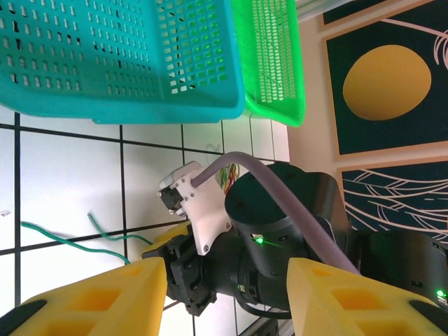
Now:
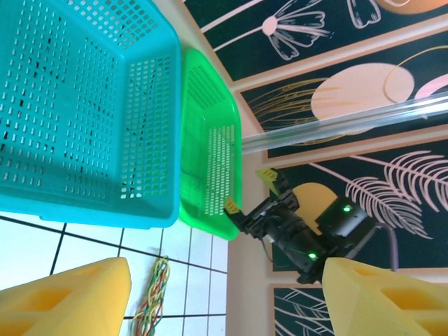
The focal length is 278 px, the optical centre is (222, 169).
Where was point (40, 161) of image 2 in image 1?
[70, 58]
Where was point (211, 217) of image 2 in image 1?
[271, 104]
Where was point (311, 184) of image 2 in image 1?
[384, 47]
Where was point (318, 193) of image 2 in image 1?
[396, 58]
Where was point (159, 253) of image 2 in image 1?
[222, 151]
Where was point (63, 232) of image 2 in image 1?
[121, 141]
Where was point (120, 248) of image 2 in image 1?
[183, 151]
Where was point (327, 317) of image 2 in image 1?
[405, 194]
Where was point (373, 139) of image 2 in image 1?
out of view
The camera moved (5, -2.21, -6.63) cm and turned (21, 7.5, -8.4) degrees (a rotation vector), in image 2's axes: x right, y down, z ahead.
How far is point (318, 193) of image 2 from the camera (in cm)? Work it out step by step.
In image 1: (396, 58)
Lens distortion: small
Without the rotation = (396, 58) rotated by (-21, -7.5, 8.4) degrees = (346, 189)
Disparity in x = 346 - 318 = 28 px
Pixels from centre = 346 - 222 = 124 px
Depth = (focal length * move right - pixels from centre * move ahead) / disparity = (278 * 5 - 124 * (-6.63)) / 28 = (1390 - (-822.12)) / 28 = 2212.12 / 28 = 79.0 cm
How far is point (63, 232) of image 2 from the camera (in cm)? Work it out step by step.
In image 1: (121, 141)
Lens distortion: small
Without the rotation = (121, 141) rotated by (-21, -7.5, 8.4) degrees = (72, 227)
Disparity in x = 72 - 63 = 9 px, too small to triangulate
Depth ~ 35.5 cm
